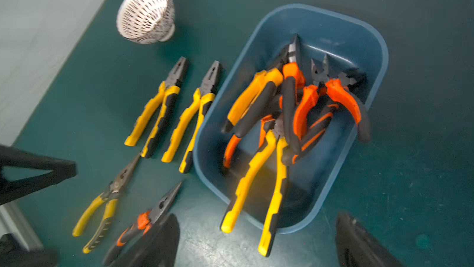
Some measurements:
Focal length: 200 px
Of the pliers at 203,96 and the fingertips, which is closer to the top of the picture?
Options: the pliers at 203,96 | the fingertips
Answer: the pliers at 203,96
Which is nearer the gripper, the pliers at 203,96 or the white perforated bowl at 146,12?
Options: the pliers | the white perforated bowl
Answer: the pliers
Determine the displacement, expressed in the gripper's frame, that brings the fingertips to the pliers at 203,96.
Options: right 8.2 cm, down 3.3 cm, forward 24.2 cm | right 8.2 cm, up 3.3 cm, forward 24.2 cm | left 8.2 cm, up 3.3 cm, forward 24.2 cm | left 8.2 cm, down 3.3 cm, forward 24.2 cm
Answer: left 8.2 cm, down 3.3 cm, forward 24.2 cm
